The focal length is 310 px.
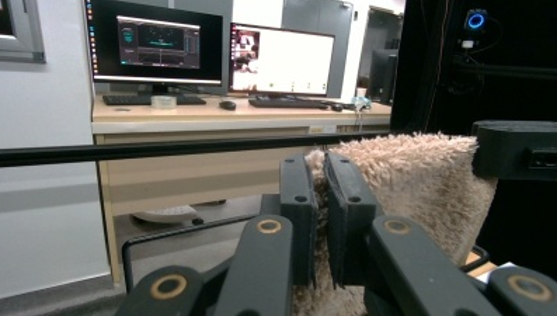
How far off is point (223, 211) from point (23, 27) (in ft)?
4.551

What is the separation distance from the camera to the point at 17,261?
1100mm

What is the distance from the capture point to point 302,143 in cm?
118.0

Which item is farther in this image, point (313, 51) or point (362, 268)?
point (313, 51)

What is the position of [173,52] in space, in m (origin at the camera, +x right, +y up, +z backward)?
(-0.522, 0.522, -1.523)

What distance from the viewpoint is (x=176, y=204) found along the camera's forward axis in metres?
1.375

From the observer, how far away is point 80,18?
1016mm

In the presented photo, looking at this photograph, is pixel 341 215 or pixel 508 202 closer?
pixel 341 215

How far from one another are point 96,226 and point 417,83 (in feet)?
4.957

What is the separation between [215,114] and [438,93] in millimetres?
1027

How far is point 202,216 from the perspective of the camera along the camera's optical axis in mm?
1929

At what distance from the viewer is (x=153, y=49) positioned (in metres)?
1.478

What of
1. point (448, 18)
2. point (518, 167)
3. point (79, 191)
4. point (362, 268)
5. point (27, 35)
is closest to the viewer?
point (362, 268)

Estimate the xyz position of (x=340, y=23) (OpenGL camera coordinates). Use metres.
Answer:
(1.087, 2.369, -5.350)

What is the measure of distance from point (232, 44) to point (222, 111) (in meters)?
0.452

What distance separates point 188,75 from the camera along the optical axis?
158.9 cm

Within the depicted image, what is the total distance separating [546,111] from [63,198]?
6.041ft

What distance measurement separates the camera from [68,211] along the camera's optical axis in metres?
1.132

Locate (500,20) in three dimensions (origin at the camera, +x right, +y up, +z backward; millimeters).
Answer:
(933, 579, -1261)

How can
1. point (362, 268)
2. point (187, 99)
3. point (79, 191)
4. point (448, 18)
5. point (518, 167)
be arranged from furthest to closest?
point (187, 99) > point (448, 18) > point (79, 191) > point (518, 167) > point (362, 268)

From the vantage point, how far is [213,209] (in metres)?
2.020

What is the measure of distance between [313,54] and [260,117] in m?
0.647

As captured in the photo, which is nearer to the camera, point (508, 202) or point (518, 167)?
point (518, 167)
